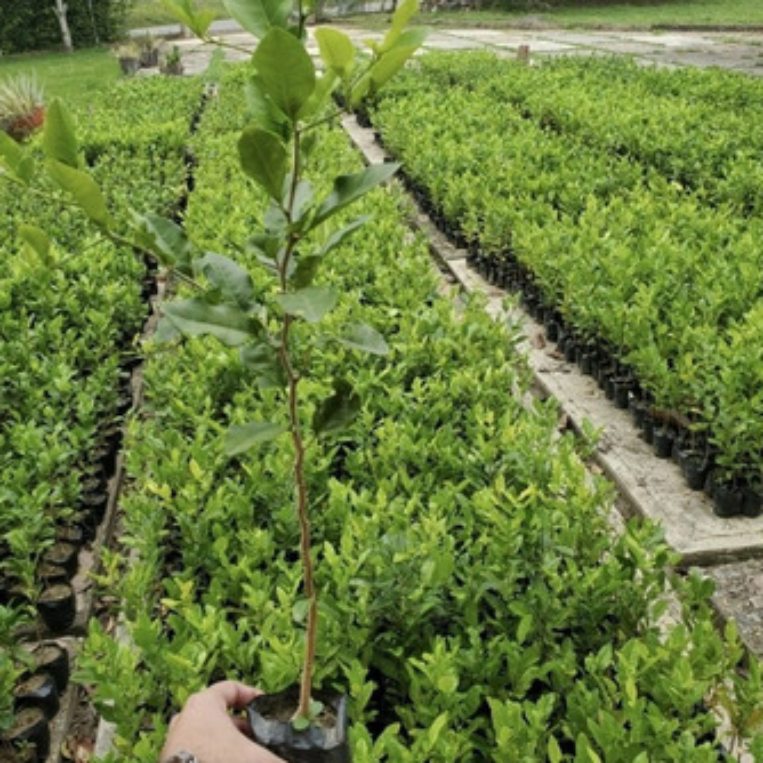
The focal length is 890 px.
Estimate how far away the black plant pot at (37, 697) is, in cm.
287.5
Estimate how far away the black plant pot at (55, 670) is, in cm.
306.5
